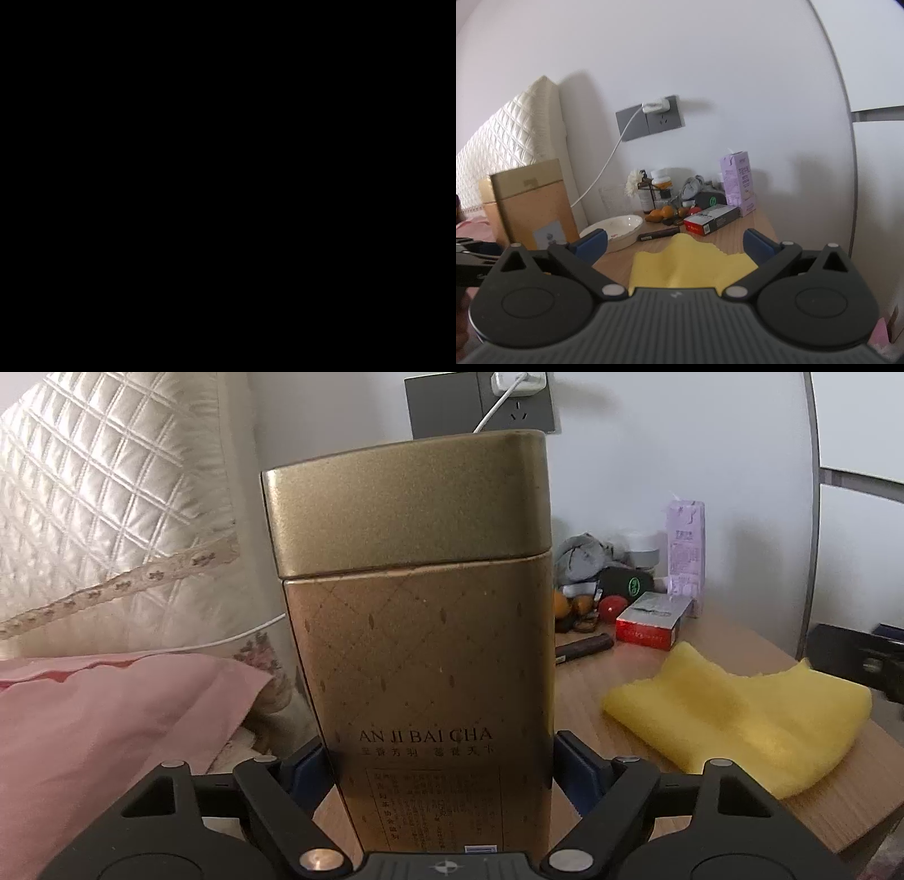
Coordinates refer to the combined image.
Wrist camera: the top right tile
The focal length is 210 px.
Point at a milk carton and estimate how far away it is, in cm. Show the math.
Pixel: (737, 182)
Edges: (732, 153), (743, 216)
Span in pixels = √((743 - 732)² + (216 - 153)²) = 64 px
Actual span ≈ 11.7 cm
Distance = focal length · actual span / span in pixels = 210 · 11.7 / 64 = 38.4 cm
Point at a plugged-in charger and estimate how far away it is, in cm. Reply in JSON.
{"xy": [656, 105], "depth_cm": 45.0}
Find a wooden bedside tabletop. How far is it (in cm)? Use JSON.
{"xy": [731, 240], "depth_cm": 29.9}
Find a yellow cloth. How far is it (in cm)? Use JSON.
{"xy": [688, 265], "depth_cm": 20.4}
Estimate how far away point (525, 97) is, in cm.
47.3
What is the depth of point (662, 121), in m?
0.513
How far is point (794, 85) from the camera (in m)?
0.393
